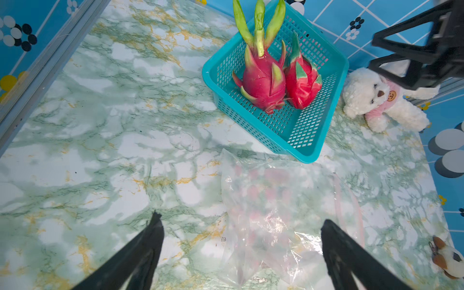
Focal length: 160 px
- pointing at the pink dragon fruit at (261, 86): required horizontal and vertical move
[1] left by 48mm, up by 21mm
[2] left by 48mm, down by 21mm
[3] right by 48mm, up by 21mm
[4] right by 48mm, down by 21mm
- [3] right by 48mm, up by 21mm
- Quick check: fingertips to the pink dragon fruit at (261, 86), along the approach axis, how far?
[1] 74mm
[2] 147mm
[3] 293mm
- [3] 293mm
